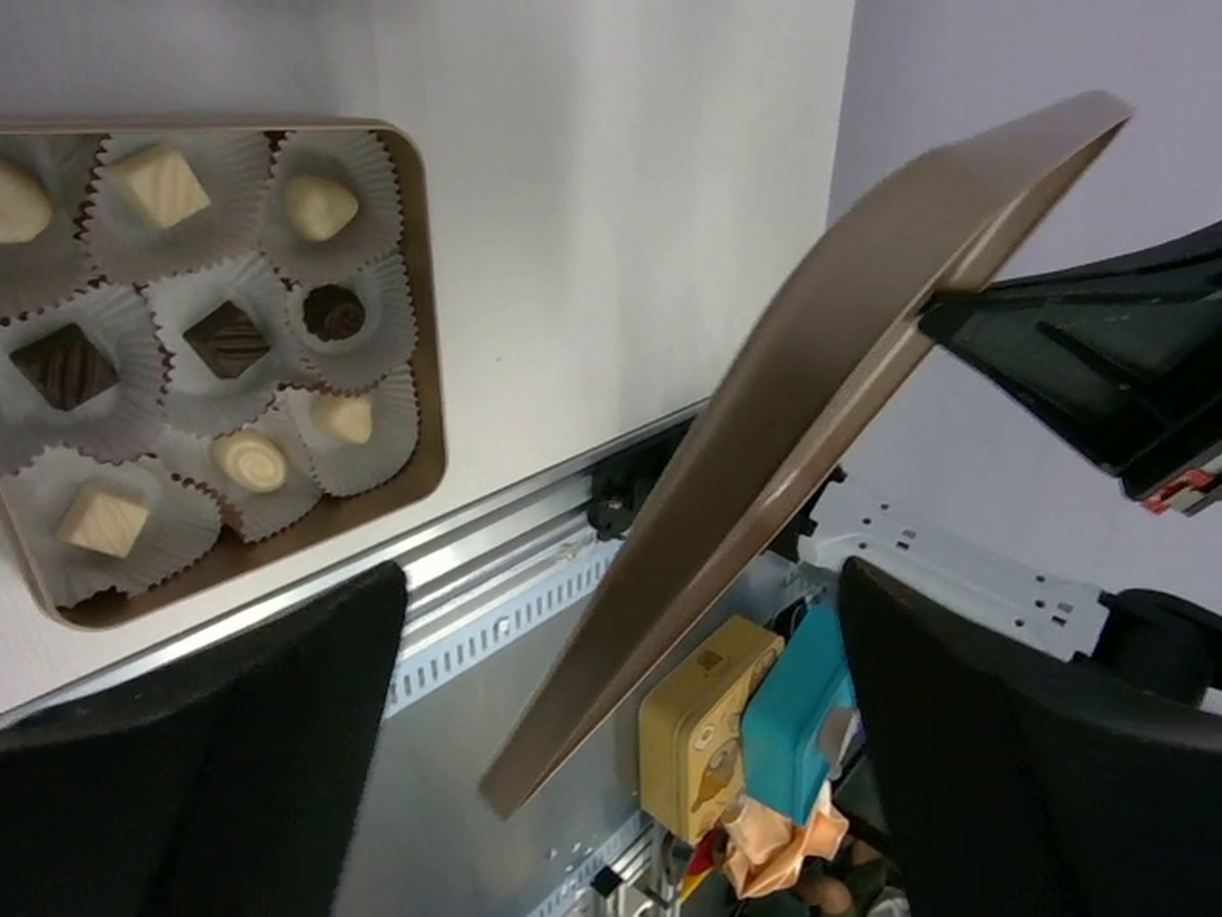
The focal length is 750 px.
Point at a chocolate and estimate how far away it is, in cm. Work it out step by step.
Pixel: (157, 186)
Edge pixels: (131, 203), (189, 166)
Span in pixels = sqrt((189 - 131)^2 + (203 - 166)^2) = 69 px
True span: about 2.6 cm
Distance = focal length * true span / span in pixels = 750 * 2.6 / 69 = 28.3 cm
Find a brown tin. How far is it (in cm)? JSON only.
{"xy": [430, 383], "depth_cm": 38.8}
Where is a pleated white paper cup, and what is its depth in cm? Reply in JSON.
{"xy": [168, 549], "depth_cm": 33.7}
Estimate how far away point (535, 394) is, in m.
0.51
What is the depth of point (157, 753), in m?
0.07
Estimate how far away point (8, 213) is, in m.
0.26
